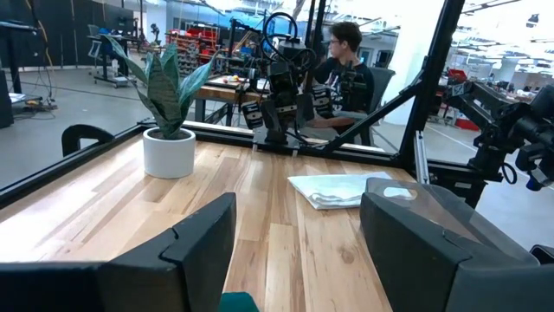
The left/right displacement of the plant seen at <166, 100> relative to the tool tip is 20.6 centimetres to the left.
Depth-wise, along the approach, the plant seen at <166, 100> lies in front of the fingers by 39.3 centimetres.
